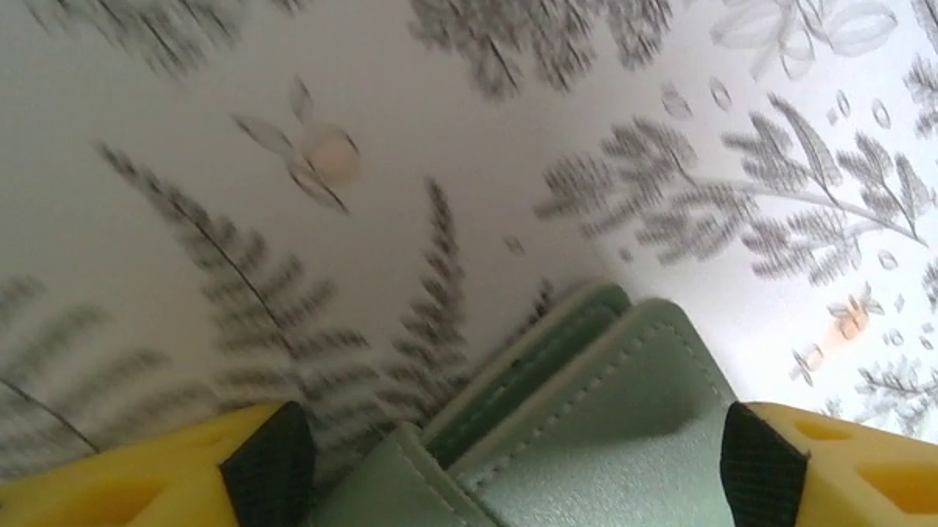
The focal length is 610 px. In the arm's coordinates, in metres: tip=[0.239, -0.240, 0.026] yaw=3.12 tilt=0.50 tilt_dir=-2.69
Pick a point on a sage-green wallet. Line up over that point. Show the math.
Sage-green wallet: at (568, 470)
Spot straight below the gripper: (514, 432)
Gap right in the image ≈ 0.006 m
Gap up in the image ≈ -0.005 m
Image right, in the arm's axes = (cos(yaw), sin(yaw)) = (cos(3.12), sin(3.12)) = (-1.000, 0.022)
Image up, in the arm's axes = (-sin(yaw), cos(yaw)) = (-0.022, -1.000)
Move = gap right × image right + gap up × image up = 0.006 × (-1.000, 0.022) + (-0.005) × (-0.022, -1.000) = (-0.006, 0.005) m
Goal = tip + move = (0.239, -0.240) + (-0.006, 0.005) = (0.233, -0.235) m
Length of the move = √((-0.006)² + 0.005²) = 0.008 m
Lined up already (within 0.02 m)? 0.008 < 0.02, so yes
